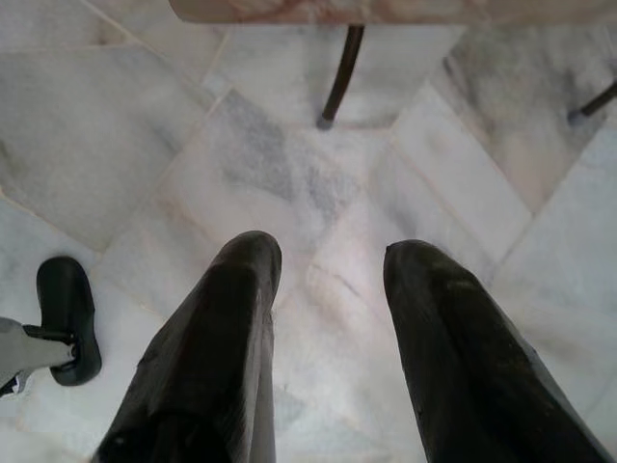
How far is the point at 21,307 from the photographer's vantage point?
59.7 cm

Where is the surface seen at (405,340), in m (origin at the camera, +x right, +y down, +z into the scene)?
(0.022, 0.025, 0.084)

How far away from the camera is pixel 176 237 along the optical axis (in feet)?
2.047

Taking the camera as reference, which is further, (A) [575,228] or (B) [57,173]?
(A) [575,228]

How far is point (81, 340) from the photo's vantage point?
580 millimetres

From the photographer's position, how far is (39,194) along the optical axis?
59.6cm

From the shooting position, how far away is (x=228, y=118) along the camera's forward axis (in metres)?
0.628

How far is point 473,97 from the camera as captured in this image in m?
0.681

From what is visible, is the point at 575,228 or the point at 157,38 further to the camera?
the point at 575,228

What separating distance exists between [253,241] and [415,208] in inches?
24.53

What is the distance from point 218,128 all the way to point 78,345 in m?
0.392

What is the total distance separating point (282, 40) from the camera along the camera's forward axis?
0.633m

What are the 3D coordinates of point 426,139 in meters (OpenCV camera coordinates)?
(0.210, -0.153, 0.673)

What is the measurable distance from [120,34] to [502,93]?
64.9 cm

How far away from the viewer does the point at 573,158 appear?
27.98 inches

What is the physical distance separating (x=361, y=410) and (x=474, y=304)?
0.690m

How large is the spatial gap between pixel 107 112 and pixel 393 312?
0.641 m

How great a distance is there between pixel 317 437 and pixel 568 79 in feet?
2.573

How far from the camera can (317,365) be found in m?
0.664

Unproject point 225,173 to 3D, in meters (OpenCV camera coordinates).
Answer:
(-0.131, -0.087, 0.630)

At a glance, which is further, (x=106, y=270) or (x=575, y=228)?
(x=575, y=228)
